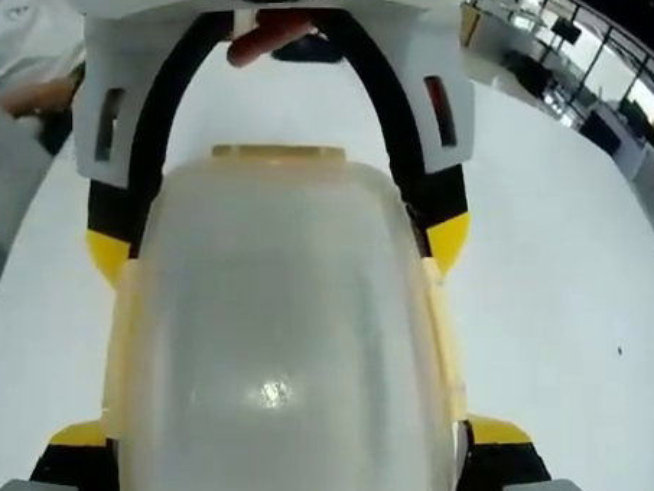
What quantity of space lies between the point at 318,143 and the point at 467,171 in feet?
0.50

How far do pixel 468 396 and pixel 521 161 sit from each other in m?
0.32

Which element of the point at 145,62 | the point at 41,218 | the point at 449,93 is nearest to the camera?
the point at 145,62

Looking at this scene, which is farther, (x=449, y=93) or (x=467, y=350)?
(x=467, y=350)

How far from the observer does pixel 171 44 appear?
0.06m

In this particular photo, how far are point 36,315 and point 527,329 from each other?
357 millimetres

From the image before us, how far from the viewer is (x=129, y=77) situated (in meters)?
0.06

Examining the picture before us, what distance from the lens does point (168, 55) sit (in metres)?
0.07

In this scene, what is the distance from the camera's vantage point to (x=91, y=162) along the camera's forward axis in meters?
0.08

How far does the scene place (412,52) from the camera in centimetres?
7.5

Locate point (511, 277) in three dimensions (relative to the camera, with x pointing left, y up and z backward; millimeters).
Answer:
(-154, -22, -219)

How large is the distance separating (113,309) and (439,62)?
0.20m

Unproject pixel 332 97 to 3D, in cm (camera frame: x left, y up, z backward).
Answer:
(-1.0, 16.5, -31.2)

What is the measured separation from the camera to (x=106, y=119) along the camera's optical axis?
7.1 centimetres

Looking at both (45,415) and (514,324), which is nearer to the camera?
(45,415)

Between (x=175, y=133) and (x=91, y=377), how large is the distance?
21.4 centimetres

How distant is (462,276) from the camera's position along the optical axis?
208 millimetres

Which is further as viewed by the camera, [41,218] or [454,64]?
[41,218]

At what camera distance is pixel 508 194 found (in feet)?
0.92

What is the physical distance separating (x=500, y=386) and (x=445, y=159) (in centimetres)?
15.9

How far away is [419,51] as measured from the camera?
0.07 meters

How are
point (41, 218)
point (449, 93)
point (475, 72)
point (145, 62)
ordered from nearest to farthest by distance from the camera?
point (145, 62) → point (449, 93) → point (41, 218) → point (475, 72)

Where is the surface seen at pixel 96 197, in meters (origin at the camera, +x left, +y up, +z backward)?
(0.081, 0.020, -0.085)
